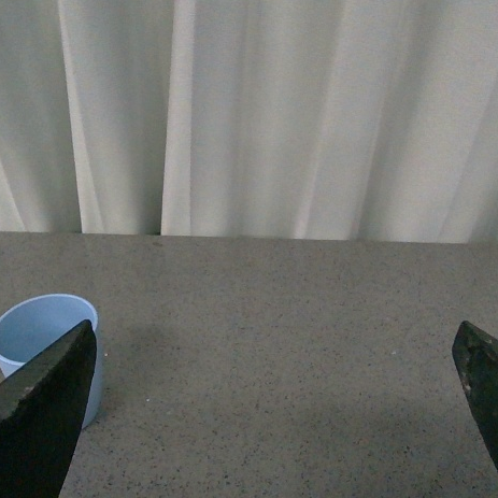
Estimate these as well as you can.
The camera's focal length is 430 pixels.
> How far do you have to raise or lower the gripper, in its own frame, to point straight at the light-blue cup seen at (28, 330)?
down by 17.4 cm
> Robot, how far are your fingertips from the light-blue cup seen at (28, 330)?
roughly 32.1 cm
